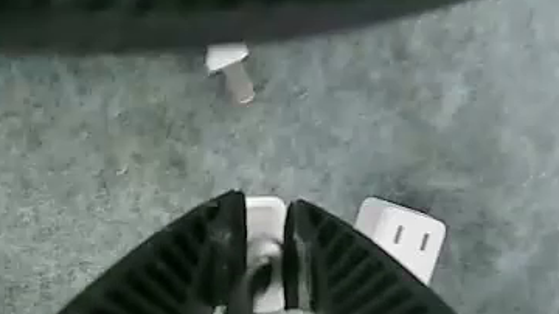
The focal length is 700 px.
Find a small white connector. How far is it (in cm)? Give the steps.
Position in the image: (412, 235)
Edge pixels: (356, 220), (438, 254)
Apparent size = sqrt((438 - 356)^2 + (254 - 220)^2) = 89 px
Physical size ≈ 3.4 cm
Depth = focal length * physical size / apparent size = 700 * 3.4 / 89 = 26.7 cm
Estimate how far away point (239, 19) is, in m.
0.06
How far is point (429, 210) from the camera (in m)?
0.28
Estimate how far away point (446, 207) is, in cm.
28.3
